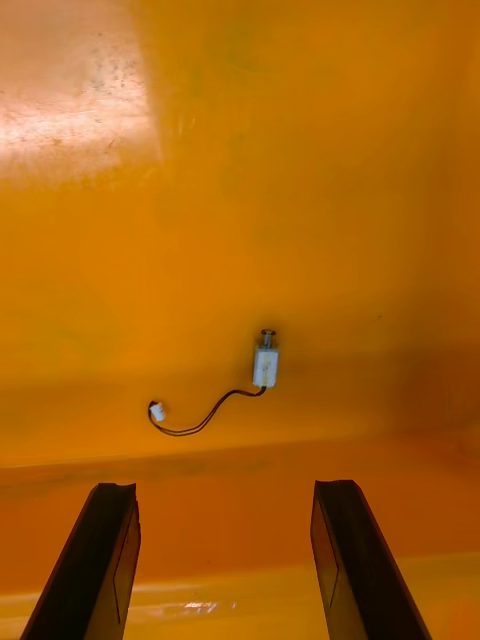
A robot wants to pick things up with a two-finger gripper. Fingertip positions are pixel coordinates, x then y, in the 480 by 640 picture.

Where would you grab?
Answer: [[229, 354], [299, 355]]

